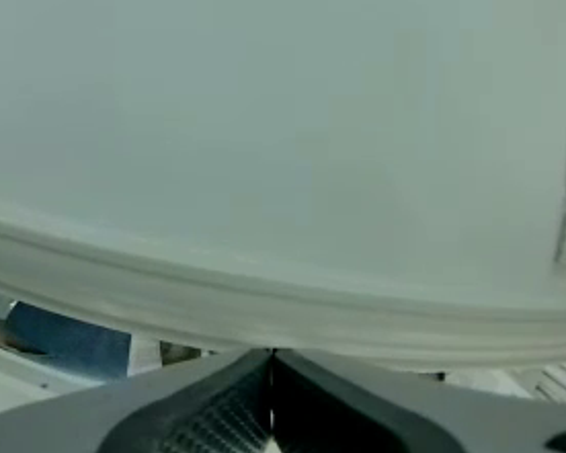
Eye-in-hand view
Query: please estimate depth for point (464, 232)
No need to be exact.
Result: 43 cm
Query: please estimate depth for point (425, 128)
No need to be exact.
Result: 39 cm
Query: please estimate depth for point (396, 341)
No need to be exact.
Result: 42 cm
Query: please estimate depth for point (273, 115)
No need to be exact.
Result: 37 cm
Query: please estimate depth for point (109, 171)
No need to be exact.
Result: 36 cm
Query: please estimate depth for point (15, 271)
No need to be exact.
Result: 35 cm
